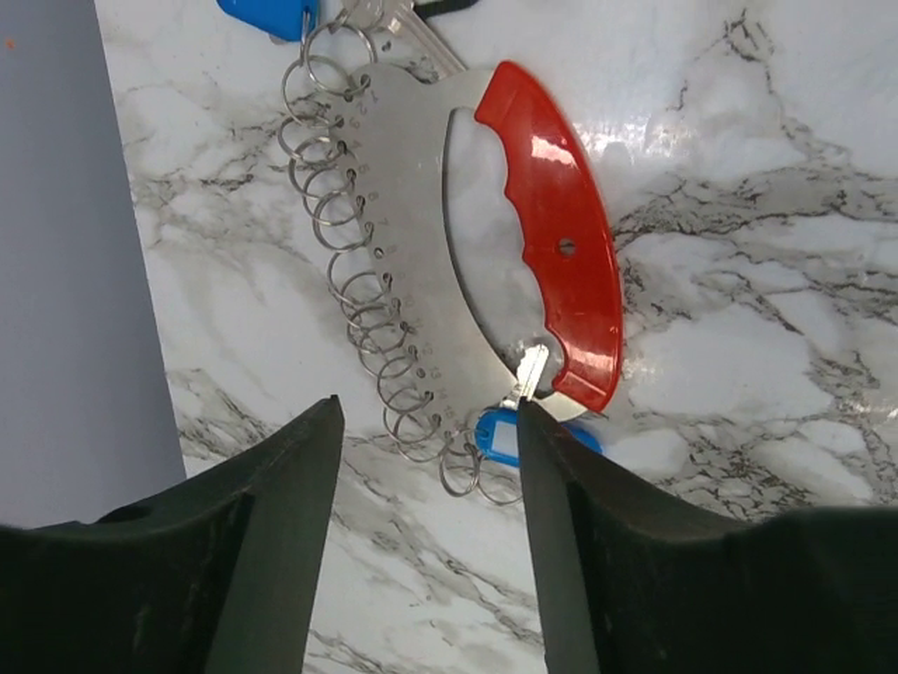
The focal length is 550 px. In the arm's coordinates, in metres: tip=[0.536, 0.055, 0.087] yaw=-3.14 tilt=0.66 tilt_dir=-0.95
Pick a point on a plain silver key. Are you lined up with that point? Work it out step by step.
Plain silver key: pixel (410, 24)
Going straight down, the gripper lands at: (505, 340)
Error right in the picture ≈ -0.032 m
Error up in the picture ≈ 0.105 m
Picture right, in the arm's axes = (cos(yaw), sin(yaw)) = (cos(-3.14), sin(-3.14)) = (-1.000, -0.002)
Picture up, in the arm's axes = (-sin(yaw), cos(yaw)) = (0.002, -1.000)
Move = error right · picture right + error up · picture up = -0.032 · (-1.000, -0.002) + 0.105 · (0.002, -1.000) = (0.032, -0.105) m
Goal = tip + move = (0.536, 0.055) + (0.032, -0.105) = (0.568, -0.050) m
Length of the move = √(0.032² + (-0.105)²) = 0.110 m
Lined up (within 0.02 m)? 0.110 ≥ 0.02, so no
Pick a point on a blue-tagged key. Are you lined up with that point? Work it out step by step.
Blue-tagged key: pixel (298, 24)
Going straight down, the gripper lands at: (505, 340)
Error right in the picture ≈ -0.075 m
Error up in the picture ≈ 0.108 m
Picture right, in the arm's axes = (cos(yaw), sin(yaw)) = (cos(-3.14), sin(-3.14)) = (-1.000, -0.002)
Picture up, in the arm's axes = (-sin(yaw), cos(yaw)) = (0.002, -1.000)
Move = error right · picture right + error up · picture up = -0.075 · (-1.000, -0.002) + 0.108 · (0.002, -1.000) = (0.075, -0.108) m
Goal = tip + move = (0.536, 0.055) + (0.075, -0.108) = (0.611, -0.053) m
Length of the move = √(0.075² + (-0.108)²) = 0.131 m
Lined up (within 0.02 m)? 0.131 ≥ 0.02, so no
